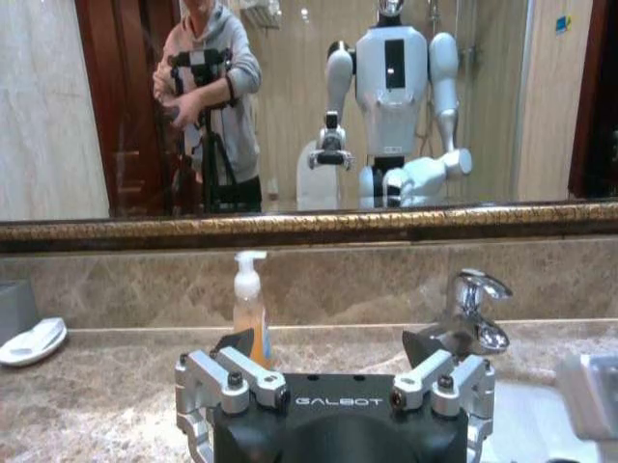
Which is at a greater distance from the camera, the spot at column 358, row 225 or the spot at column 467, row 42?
the spot at column 467, row 42
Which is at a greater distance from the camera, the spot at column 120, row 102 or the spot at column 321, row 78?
the spot at column 321, row 78
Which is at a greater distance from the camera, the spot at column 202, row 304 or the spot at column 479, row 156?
the spot at column 479, row 156
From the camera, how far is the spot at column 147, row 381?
approximately 0.49 m
